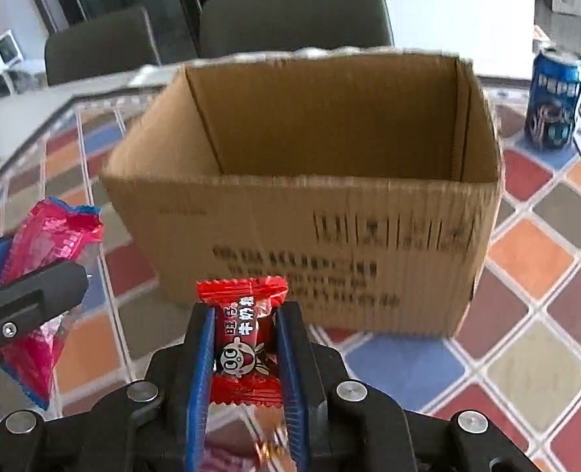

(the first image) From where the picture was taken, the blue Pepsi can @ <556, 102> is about 33.7 cm away.
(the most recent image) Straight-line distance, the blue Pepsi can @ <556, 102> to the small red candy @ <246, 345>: 40.2 cm.
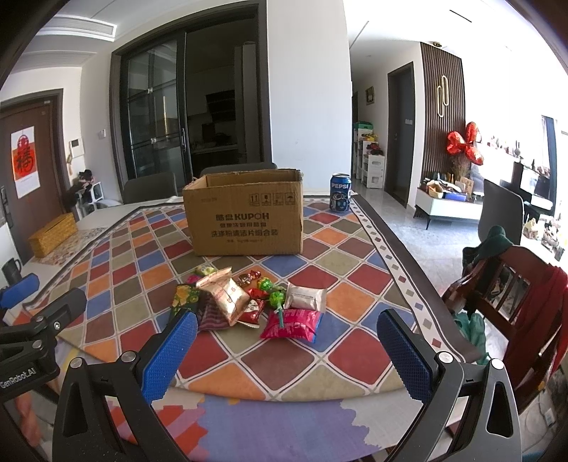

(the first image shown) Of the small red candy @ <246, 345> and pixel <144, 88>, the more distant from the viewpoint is pixel <144, 88>.
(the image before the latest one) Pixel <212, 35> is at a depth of 71.0 cm.
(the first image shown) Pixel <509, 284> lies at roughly 29.6 cm from the camera.
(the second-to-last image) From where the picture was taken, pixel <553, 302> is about 27.5 cm away.
